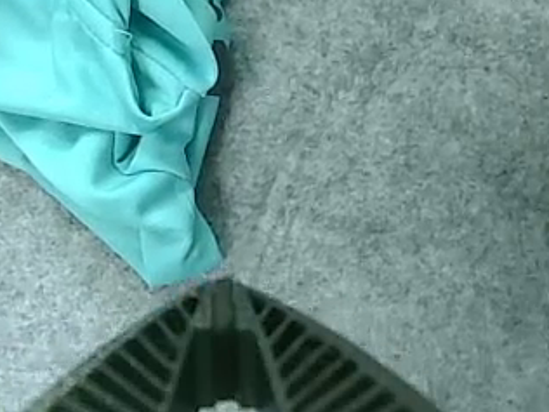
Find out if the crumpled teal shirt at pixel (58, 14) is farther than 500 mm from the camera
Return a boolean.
false
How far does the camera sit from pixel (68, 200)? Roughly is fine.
277 mm
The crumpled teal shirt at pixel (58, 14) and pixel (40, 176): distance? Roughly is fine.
62 mm
